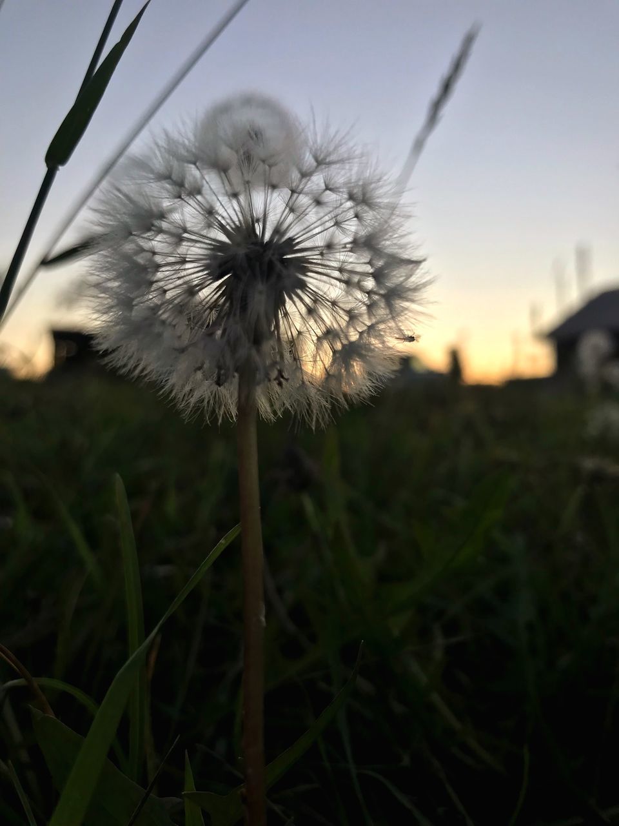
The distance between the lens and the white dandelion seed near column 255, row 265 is 6 inches.
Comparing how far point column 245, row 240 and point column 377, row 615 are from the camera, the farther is point column 377, row 615.
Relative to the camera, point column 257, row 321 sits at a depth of 6 inches.
